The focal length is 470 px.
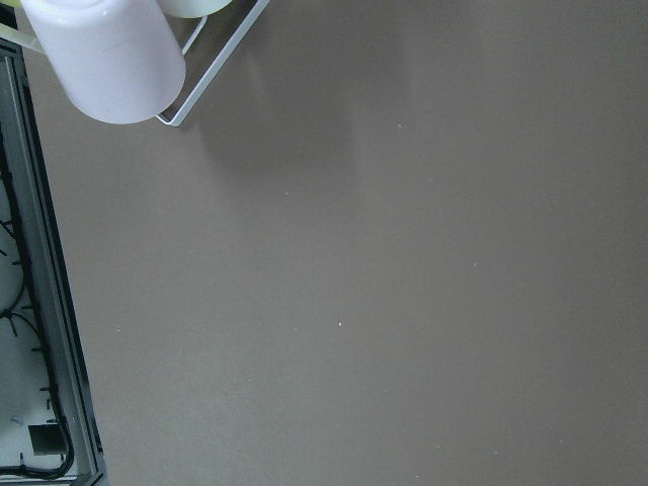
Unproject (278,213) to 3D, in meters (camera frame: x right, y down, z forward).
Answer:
(-0.036, -0.026, 0.372)

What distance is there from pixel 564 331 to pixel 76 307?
396 millimetres

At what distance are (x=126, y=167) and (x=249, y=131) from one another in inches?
4.08

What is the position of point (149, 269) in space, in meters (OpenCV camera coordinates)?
(-0.143, 0.020, 0.384)

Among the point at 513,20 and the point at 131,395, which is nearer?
the point at 513,20

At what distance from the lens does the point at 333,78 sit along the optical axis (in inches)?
14.07

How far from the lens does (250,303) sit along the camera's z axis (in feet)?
1.25

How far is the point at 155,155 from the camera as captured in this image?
37.2 cm

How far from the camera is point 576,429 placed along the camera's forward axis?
380 millimetres

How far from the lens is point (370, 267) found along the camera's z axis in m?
0.37

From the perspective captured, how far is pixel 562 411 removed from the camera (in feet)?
1.24

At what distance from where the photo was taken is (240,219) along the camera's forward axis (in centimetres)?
37.4

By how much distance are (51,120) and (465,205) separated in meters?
0.33

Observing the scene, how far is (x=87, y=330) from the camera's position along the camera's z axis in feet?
1.29

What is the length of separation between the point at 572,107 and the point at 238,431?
14.48 inches

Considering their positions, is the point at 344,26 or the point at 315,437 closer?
the point at 344,26

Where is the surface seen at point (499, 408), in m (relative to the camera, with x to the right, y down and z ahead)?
(0.142, 0.132, 0.381)

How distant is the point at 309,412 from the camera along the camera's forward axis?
0.39 meters

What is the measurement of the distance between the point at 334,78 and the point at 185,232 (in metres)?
0.17

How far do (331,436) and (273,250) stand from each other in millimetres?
163
